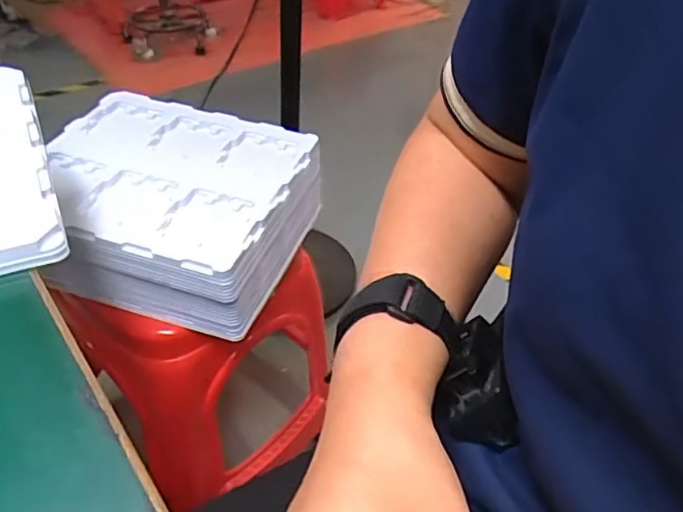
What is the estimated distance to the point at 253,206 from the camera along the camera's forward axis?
0.66 meters

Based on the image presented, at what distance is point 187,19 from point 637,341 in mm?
2467

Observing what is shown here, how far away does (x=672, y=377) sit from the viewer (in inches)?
5.93

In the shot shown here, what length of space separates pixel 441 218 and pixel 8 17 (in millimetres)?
2572

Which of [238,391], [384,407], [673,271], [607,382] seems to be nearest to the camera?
[673,271]

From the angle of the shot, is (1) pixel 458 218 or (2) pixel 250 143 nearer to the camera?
(1) pixel 458 218

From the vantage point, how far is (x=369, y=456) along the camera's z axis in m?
0.22

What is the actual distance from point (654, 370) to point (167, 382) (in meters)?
0.64

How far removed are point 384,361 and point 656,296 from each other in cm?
12.0

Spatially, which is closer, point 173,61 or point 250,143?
point 250,143

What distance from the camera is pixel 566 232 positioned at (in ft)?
0.63

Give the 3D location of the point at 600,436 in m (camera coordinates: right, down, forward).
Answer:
(0.082, 0.057, 0.177)

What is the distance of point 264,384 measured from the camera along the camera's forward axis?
3.761ft

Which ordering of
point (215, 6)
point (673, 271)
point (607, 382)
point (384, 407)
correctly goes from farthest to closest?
point (215, 6) → point (384, 407) → point (607, 382) → point (673, 271)

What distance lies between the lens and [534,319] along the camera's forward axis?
20.7cm

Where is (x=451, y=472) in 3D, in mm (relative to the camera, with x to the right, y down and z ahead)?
(43, 84, 219)

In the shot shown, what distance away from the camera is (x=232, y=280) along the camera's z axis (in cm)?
59.0

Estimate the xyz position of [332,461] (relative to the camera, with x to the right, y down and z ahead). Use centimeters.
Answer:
(-0.4, 8.1, 22.2)

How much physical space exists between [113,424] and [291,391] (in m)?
0.90

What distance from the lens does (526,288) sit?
0.21 metres

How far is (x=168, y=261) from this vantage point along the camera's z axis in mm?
593

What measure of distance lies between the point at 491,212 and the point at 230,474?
0.69m

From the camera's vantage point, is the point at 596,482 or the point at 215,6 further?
the point at 215,6
